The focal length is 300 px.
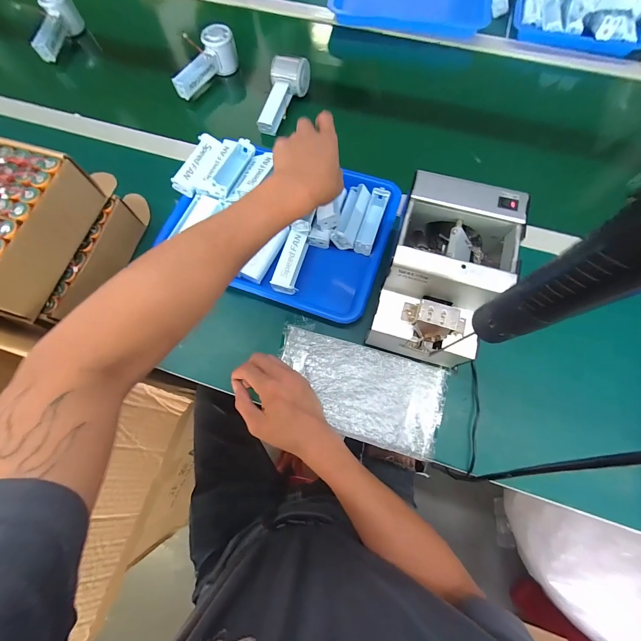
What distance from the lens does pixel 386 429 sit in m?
0.390

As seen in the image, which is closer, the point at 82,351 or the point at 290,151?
the point at 82,351

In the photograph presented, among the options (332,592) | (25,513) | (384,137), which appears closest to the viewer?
(25,513)

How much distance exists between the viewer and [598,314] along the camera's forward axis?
0.456 metres

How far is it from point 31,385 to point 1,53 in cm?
142.2

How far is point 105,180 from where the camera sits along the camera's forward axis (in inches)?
16.85

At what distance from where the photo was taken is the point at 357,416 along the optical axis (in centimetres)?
39.6

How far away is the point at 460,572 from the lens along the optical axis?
0.340 m

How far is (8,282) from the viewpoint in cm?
32.8

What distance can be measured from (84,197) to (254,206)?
27.0cm

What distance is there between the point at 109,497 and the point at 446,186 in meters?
0.543

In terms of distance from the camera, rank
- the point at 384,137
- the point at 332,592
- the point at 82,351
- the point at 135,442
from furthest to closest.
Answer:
the point at 384,137 → the point at 135,442 → the point at 332,592 → the point at 82,351

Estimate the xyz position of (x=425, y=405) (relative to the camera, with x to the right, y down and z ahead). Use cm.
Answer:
(14.0, 11.4, 40.1)

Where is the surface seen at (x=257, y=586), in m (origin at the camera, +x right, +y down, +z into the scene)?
(-0.061, 0.255, 0.288)

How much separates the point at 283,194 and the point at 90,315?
0.190 metres

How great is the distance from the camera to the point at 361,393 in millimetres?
408

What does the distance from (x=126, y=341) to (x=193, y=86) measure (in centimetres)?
59.8

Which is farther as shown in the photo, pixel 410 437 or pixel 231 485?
pixel 231 485

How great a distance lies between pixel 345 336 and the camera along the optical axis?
17.06 inches

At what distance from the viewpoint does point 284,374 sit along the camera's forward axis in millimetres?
365

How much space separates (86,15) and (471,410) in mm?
1477

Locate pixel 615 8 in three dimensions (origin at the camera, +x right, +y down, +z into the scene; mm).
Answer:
(579, -612, 589)

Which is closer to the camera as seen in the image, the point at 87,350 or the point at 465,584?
the point at 87,350
